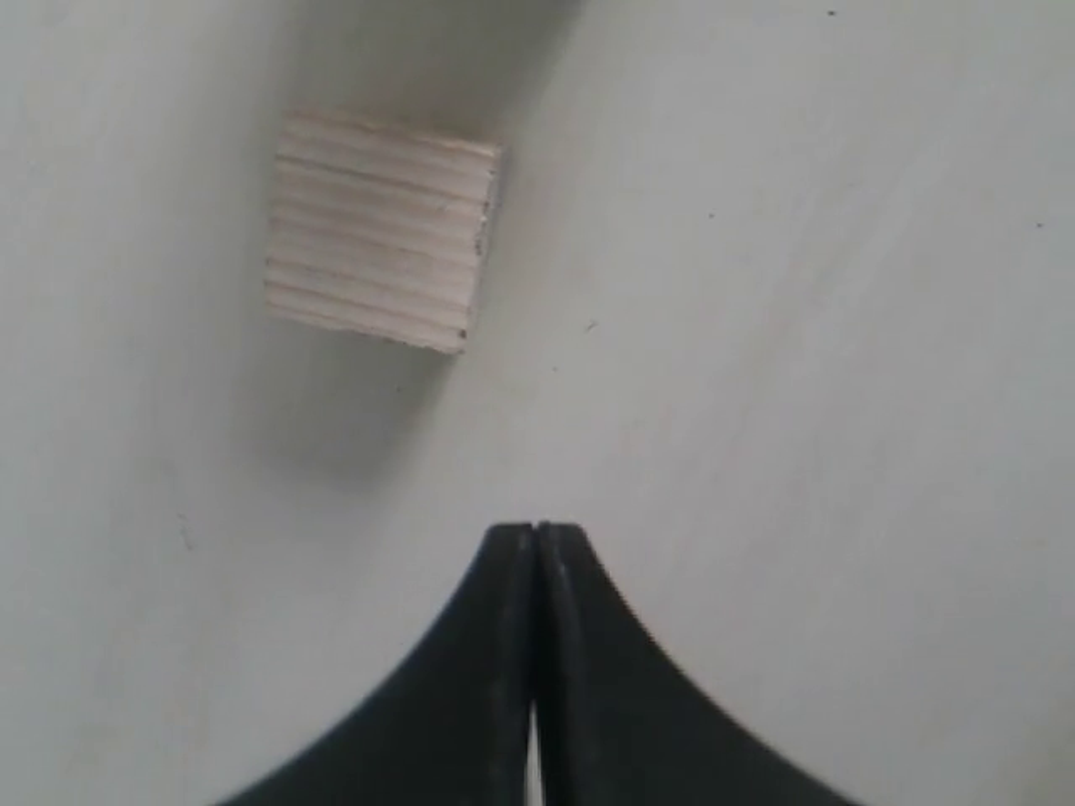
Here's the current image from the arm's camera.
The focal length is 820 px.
I'm about to grab the small pale wood cube. How wide is it? 5.0 cm
Compute the depth of the small pale wood cube in camera coordinates. 19.1 cm
